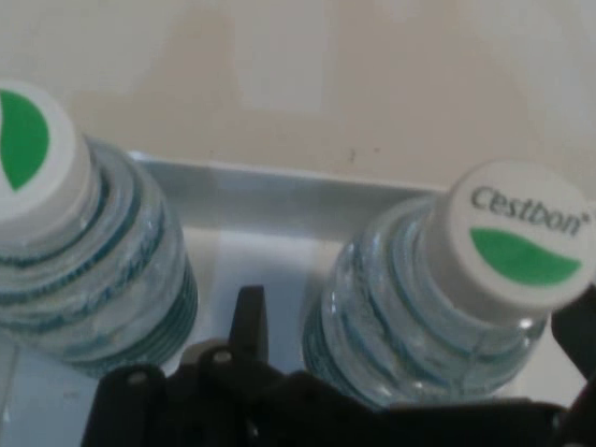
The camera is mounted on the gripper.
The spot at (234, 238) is 0 centimeters above the table.
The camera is 31 centimeters above the table.
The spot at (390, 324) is 15 centimeters above the table.
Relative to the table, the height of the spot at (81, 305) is 14 centimeters.
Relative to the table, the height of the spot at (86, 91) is 0 centimeters.
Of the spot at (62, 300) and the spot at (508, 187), the spot at (62, 300) is lower.
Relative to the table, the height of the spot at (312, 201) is 5 centimeters.
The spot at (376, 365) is 13 centimeters above the table.
